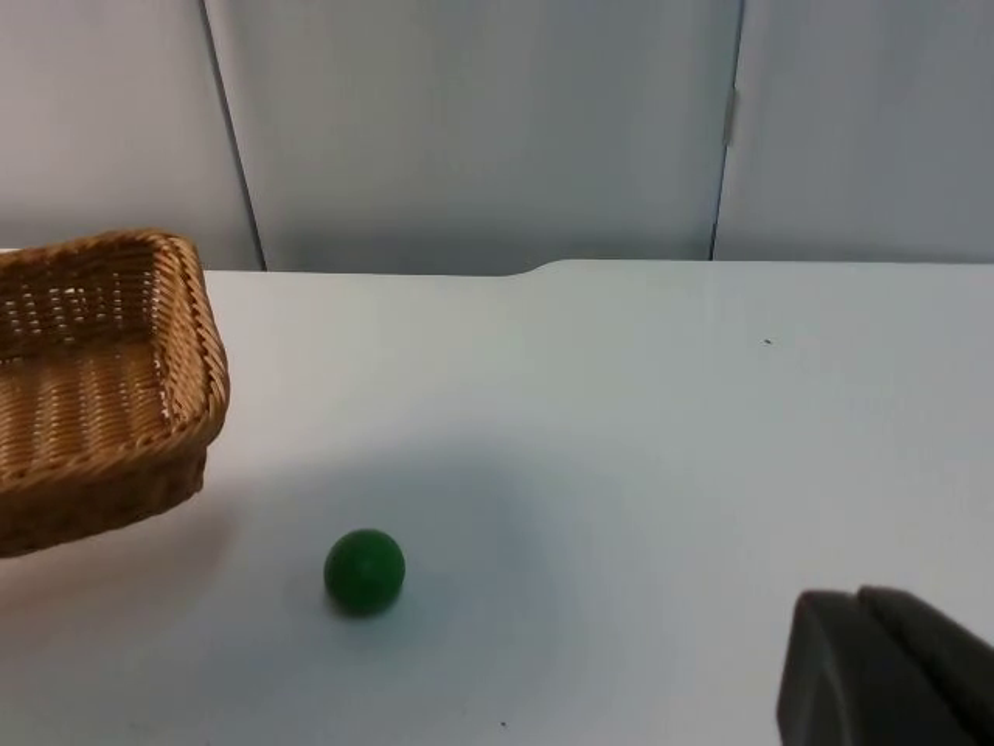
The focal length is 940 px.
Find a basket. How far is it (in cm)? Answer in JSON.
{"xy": [112, 353], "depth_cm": 58.7}
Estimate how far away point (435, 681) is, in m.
0.480
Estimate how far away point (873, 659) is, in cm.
9.9
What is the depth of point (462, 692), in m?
0.475
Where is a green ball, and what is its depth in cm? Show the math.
Pixel: (364, 566)
Endpoints: (364, 530), (364, 614)
Apparent span = 614 - 530 = 84 px
Physical span ≈ 4.4 cm
Distance from the camera = focal length × physical span / apparent span = 940 × 4.4 / 84 = 49.2 cm
